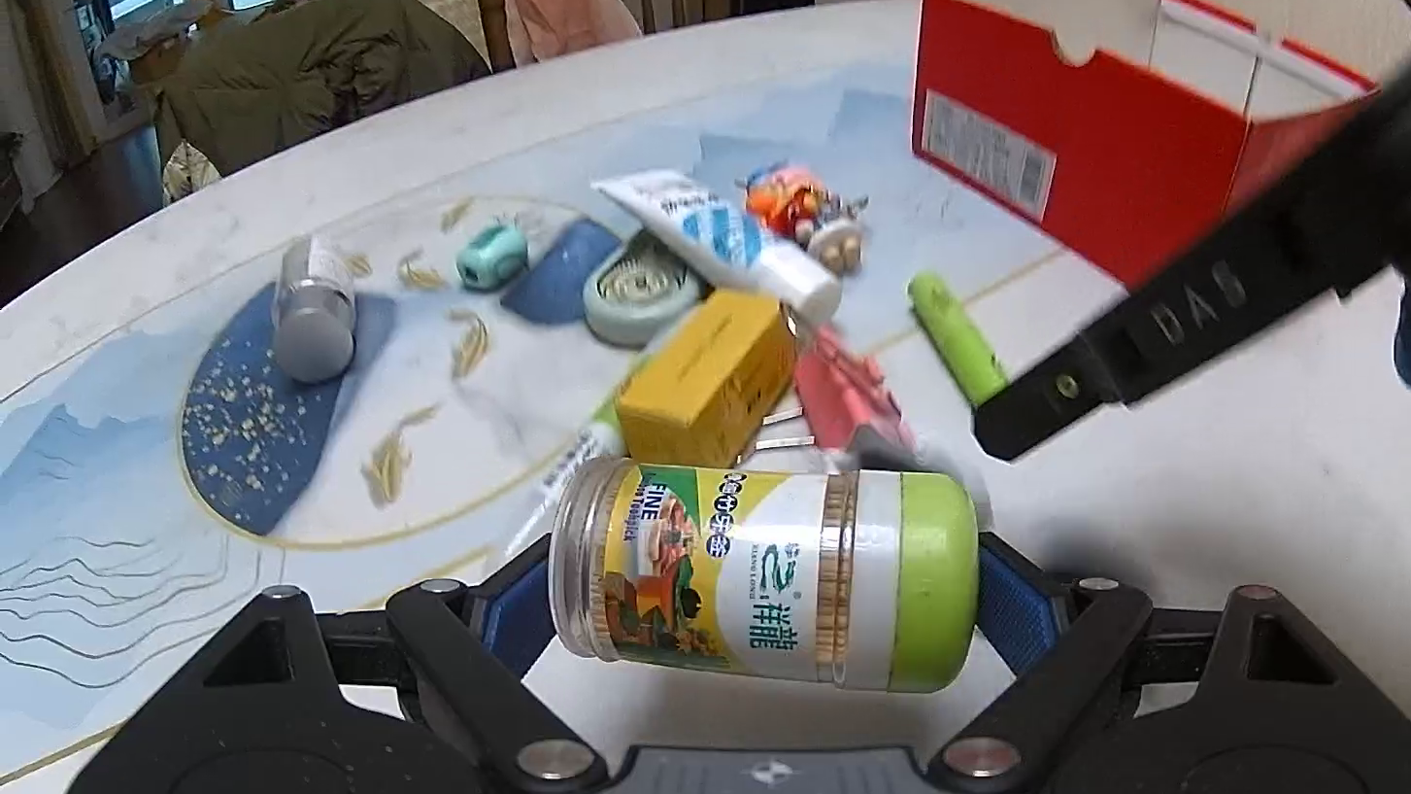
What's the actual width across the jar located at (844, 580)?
1.5 in

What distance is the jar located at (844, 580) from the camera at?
4.7 in

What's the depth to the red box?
11.6 in

